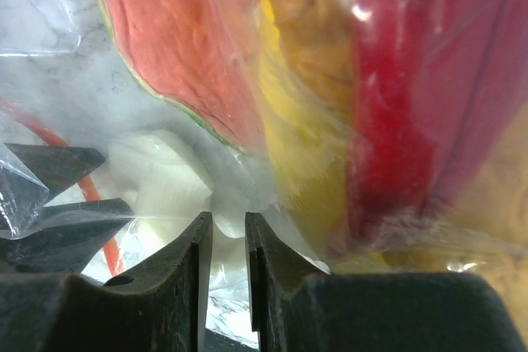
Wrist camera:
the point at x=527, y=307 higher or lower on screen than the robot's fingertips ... lower
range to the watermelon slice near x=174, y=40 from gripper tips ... 8 cm
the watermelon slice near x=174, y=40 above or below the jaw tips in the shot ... above
